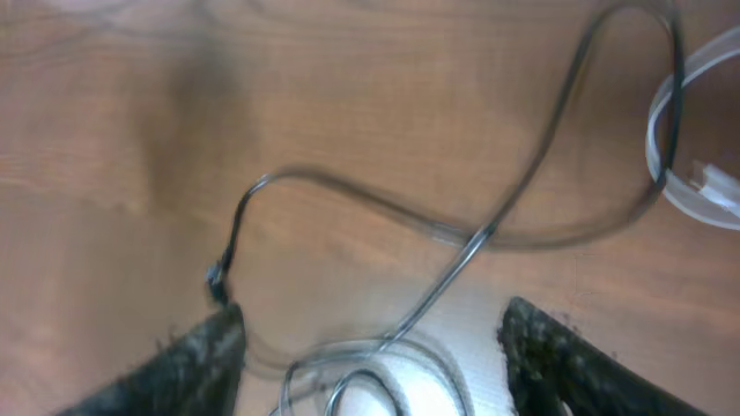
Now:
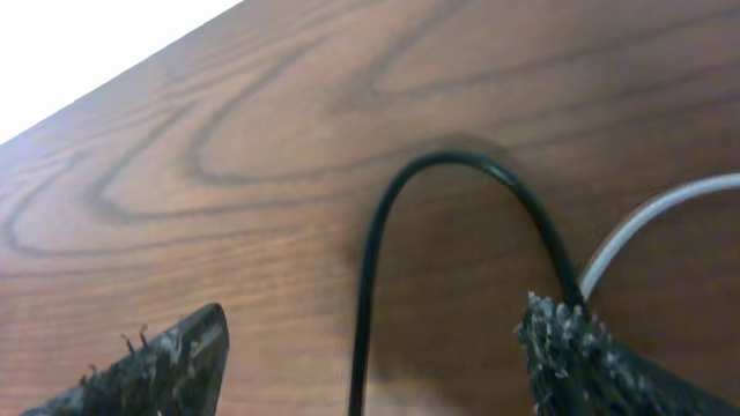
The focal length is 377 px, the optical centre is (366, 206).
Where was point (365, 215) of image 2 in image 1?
[561, 27]
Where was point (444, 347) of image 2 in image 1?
[591, 98]
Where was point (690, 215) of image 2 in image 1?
out of view
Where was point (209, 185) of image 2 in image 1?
out of view
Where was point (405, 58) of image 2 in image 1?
out of view
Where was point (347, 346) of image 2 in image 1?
[533, 93]
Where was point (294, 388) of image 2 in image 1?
[494, 111]
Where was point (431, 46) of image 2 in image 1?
out of view
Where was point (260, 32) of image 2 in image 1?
out of view
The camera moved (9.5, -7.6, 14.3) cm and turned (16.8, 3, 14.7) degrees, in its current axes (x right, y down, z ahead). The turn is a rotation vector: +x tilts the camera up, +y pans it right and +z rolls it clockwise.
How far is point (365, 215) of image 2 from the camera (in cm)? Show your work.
Match in image 1: (561, 27)
Lens distortion: small
Without the rotation = (561, 27) rotated by (-16.8, -3, -14.7) degrees = (487, 116)
Parallax in x = 487 - 365 = 122 px
Pixels from centre = 487 - 366 = 121 px
Depth = (focal length × move right - pixels from centre × move ahead) / parallax = (377 × 9.5 - 121 × 14.3) / 122 = (3581.5 - 1730.3) / 122 = 1851.2 / 122 = 15.2 cm
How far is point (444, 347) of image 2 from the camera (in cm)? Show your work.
Match in image 1: (591, 98)
Lens distortion: small
Without the rotation = (591, 98) rotated by (-16.8, -3, -14.7) degrees = (535, 165)
Parallax in y = 165 - 347 = -182 px
Pixels from centre = 165 - 206 = -41 px
Depth = (focal length × move down - pixels from centre × move ahead) / parallax = (377 × (-7.6) - (-41) × 14.3) / (-182) = (-2865.2 - (-586.3)) / (-182) = -2278.9 / (-182) = 12.5 cm
